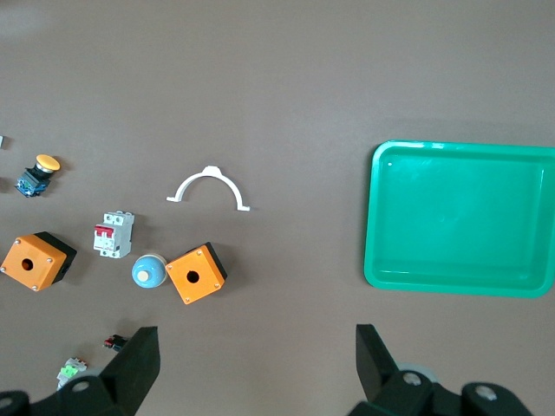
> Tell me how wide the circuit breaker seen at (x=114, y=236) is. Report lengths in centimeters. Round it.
My estimate is 6 centimeters.
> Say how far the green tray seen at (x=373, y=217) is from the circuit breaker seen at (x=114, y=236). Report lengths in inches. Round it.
Estimated: 18 inches.
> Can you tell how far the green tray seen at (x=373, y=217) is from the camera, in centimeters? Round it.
It's roughly 59 centimeters from the lens.
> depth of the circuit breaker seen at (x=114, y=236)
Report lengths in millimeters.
The depth is 574 millimeters.
